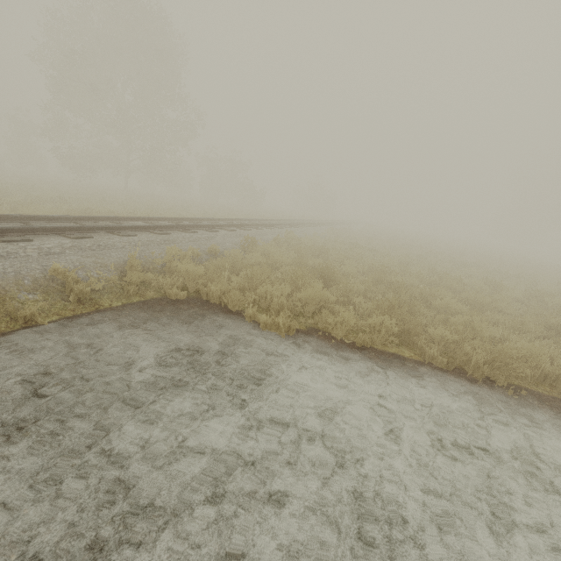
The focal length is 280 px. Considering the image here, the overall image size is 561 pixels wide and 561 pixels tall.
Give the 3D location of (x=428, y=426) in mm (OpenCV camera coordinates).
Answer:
(1899, 1876, 3605)

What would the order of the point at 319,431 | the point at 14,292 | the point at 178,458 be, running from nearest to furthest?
the point at 178,458, the point at 319,431, the point at 14,292

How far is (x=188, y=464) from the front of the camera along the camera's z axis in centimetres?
262

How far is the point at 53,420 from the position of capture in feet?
9.17

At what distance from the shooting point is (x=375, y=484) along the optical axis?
2.75 meters

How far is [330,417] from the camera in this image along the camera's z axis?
3.48 m

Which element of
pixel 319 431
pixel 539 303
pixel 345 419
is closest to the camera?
pixel 319 431

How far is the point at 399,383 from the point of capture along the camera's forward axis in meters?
4.33

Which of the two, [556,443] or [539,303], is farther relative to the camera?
[539,303]

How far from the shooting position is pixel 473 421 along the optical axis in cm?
381

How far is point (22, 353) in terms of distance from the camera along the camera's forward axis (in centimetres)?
359

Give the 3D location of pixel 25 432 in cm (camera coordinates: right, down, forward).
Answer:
(-238, 142, 263)

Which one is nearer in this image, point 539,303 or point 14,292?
point 14,292

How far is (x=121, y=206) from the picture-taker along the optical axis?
594 inches

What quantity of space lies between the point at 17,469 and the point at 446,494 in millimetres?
3872

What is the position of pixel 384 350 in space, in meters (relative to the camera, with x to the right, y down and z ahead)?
(1.89, 1.27, 5.11)

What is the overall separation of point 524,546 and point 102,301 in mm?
6272

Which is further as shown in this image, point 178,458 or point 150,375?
point 150,375

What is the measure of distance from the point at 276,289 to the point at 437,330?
3.21 meters
